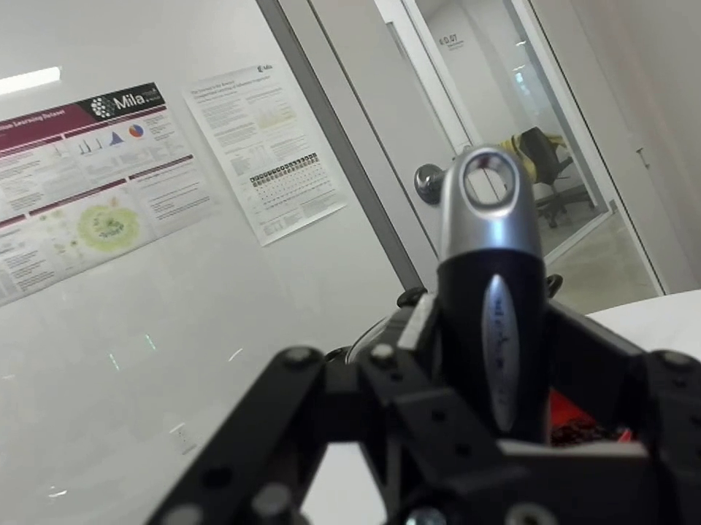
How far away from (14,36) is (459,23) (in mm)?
1660

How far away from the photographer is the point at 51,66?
147.2 centimetres

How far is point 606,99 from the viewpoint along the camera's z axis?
70.07 inches

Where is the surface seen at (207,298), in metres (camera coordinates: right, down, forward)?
(-0.406, 0.103, 1.563)

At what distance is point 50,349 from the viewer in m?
1.389

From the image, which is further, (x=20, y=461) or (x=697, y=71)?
(x=697, y=71)

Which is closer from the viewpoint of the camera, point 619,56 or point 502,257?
point 502,257

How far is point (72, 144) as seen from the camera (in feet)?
4.793

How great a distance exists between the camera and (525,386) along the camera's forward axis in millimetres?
145

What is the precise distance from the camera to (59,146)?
1449 millimetres

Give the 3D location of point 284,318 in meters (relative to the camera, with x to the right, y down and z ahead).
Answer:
(-0.200, 0.170, 1.650)

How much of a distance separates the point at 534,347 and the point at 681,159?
6.601 ft

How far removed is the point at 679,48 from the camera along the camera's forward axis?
1.644 meters

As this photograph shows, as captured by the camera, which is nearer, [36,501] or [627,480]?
[627,480]

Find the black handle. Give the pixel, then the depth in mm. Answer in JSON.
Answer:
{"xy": [492, 306], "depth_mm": 145}

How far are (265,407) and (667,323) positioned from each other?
69.0 centimetres

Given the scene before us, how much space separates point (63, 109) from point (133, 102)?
0.173 metres

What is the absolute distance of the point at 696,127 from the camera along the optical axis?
1.711 metres
